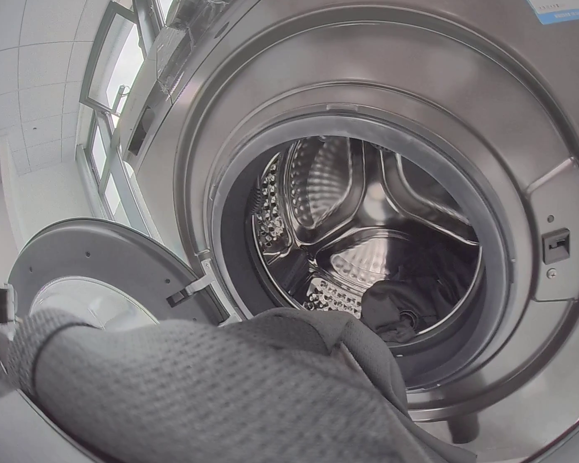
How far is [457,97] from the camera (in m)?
0.091

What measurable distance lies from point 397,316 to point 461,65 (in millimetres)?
285

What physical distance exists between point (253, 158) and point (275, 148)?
0.022 meters

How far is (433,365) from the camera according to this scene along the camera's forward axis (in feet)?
0.589

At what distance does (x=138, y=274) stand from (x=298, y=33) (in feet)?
1.085

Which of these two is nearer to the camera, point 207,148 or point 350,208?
point 207,148

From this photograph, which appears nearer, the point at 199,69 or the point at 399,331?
the point at 199,69

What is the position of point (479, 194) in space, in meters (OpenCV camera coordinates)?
(0.118, -0.023, 0.103)

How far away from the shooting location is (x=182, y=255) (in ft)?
1.103

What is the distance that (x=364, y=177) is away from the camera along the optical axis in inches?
16.11

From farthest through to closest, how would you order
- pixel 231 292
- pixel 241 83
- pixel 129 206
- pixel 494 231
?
pixel 129 206 → pixel 231 292 → pixel 241 83 → pixel 494 231

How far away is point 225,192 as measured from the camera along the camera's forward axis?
224 millimetres

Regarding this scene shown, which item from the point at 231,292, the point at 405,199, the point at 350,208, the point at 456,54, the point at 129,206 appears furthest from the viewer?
the point at 129,206

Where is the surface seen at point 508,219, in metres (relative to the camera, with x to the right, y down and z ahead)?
(0.140, -0.007, 0.097)

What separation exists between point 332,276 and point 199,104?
49.2 cm

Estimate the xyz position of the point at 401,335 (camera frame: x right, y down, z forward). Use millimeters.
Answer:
(140, 134, 238)

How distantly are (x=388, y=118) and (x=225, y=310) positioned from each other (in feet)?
1.053

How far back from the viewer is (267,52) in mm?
141

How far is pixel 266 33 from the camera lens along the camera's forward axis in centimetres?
13.2

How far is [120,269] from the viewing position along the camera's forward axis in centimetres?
26.2

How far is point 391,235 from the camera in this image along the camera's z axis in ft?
1.432

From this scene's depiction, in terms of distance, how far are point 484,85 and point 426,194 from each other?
319 mm

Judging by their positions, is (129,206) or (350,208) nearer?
(350,208)
